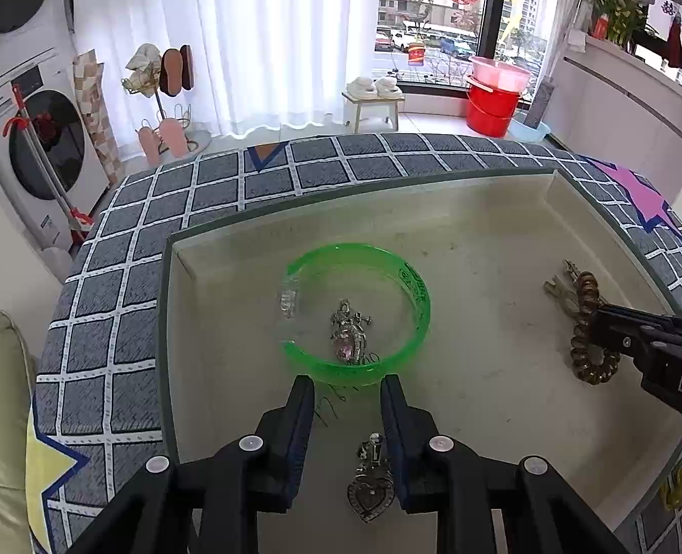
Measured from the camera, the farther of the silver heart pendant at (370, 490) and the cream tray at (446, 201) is the cream tray.
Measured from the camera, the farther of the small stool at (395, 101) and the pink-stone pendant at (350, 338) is the small stool.
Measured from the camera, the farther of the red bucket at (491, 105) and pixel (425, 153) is the red bucket at (491, 105).
